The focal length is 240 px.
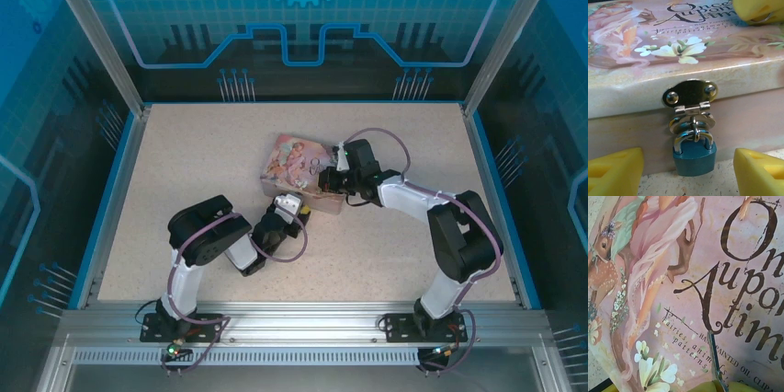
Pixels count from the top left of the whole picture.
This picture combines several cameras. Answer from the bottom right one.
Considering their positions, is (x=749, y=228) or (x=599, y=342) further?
(x=599, y=342)

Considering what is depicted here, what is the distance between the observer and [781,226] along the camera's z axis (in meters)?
0.089

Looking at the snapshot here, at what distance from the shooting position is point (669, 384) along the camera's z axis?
11.6 cm

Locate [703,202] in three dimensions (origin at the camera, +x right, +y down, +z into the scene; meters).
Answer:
(0.009, -0.045, 0.122)

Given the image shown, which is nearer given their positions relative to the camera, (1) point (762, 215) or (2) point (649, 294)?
(1) point (762, 215)

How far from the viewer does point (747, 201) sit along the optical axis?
0.104 meters

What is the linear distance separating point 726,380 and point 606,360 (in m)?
0.091

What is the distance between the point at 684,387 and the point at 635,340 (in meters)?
0.044

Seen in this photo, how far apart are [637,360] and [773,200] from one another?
0.105 metres

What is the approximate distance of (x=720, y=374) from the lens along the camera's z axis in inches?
3.75

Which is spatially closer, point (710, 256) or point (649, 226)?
point (710, 256)

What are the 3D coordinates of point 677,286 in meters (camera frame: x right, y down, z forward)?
(-0.004, -0.004, 0.122)

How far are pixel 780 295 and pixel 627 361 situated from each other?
0.096 metres

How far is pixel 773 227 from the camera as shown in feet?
0.301

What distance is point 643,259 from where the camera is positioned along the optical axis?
14.5 centimetres

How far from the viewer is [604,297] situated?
169 mm

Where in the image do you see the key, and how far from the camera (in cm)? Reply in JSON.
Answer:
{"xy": [715, 363], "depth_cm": 9.8}

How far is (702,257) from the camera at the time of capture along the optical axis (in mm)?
114
